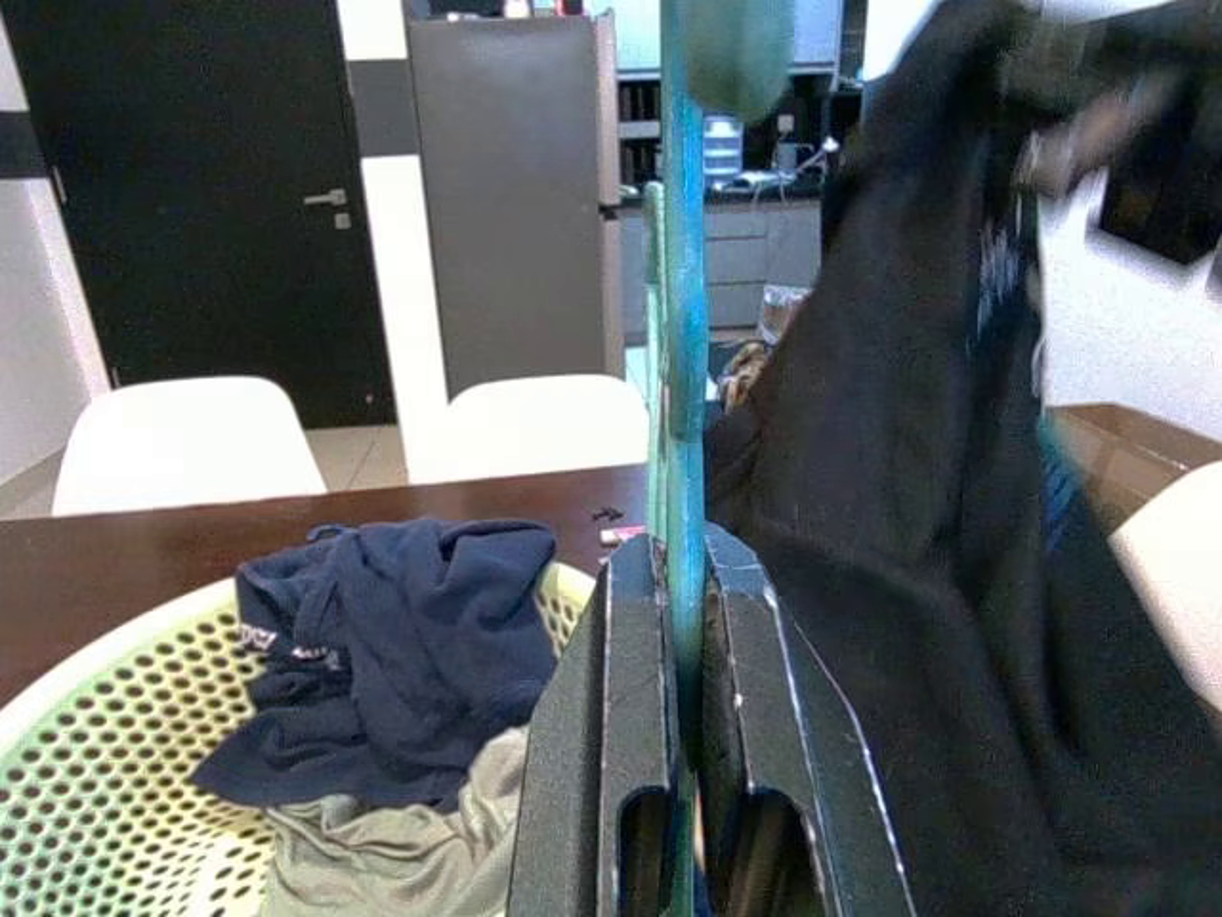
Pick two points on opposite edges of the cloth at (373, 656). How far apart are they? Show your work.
Physical size ≈ 16.2 cm
Edges: (372, 804), (375, 525)
Size in pixels = √((375 - 372)² + (804 - 525)²) = 279 px
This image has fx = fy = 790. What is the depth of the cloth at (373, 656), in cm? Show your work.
Depth = focal length · physical size / size in pixels = 790 · 16.2 / 279 = 45.9 cm
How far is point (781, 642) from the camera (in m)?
0.08
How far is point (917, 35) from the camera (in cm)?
21.4
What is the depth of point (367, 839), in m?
0.37
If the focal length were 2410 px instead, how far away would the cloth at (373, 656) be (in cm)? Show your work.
Depth = focal length · physical size / size in pixels = 2410 · 16.2 / 279 = 139.9 cm
